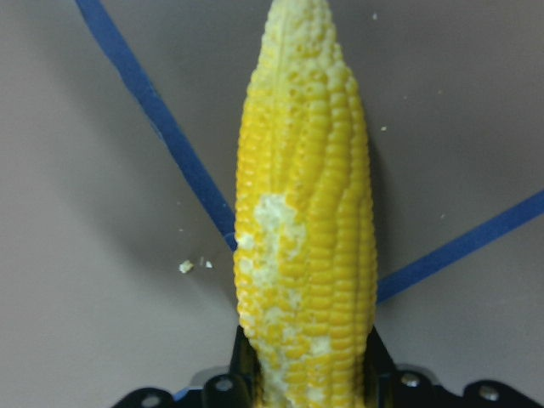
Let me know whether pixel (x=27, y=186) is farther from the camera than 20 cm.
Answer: No.
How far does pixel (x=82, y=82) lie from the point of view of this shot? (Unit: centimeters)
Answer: 15.1 cm.
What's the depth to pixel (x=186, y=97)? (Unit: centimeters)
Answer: 15.3 cm.
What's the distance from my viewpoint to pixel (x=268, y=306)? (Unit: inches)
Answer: 5.0 in.
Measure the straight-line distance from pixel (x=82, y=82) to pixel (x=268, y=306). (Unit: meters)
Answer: 0.109 m.
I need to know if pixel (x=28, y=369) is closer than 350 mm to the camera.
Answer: Yes.
